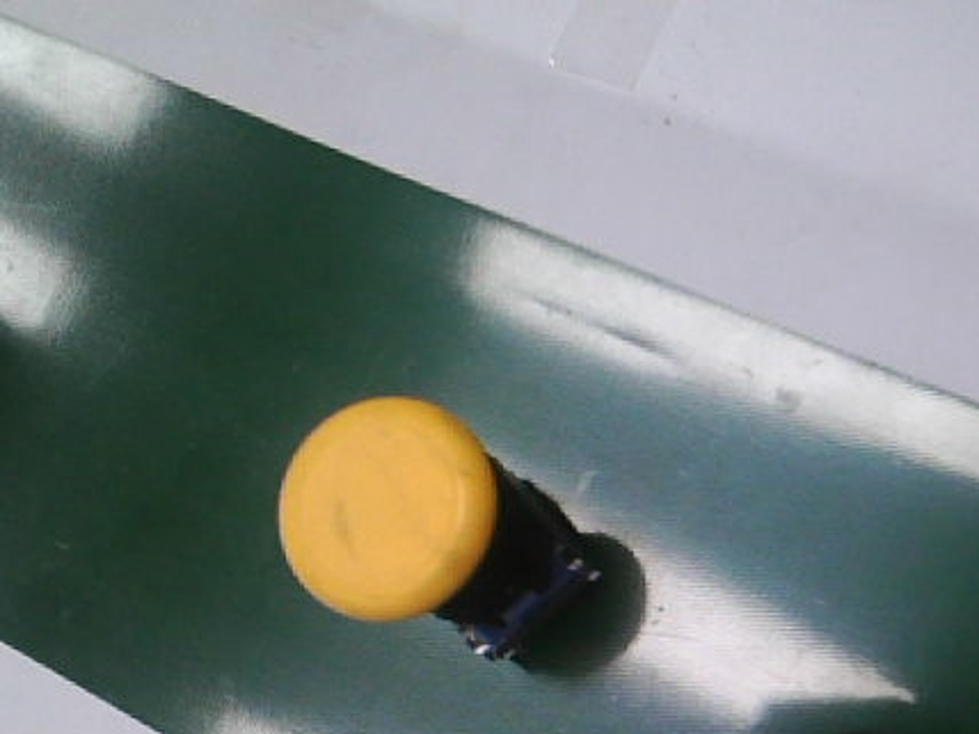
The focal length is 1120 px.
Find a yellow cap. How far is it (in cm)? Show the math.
Pixel: (389, 497)
Endpoints: (388, 399), (388, 618)
Apparent size = 618 - 399 = 219 px
Physical size ≈ 3.3 cm
Distance = focal length × physical size / apparent size = 1120 × 3.3 / 219 = 16.9 cm
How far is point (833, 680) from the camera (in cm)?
24.0
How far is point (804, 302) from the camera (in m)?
0.328
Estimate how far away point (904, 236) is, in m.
0.329
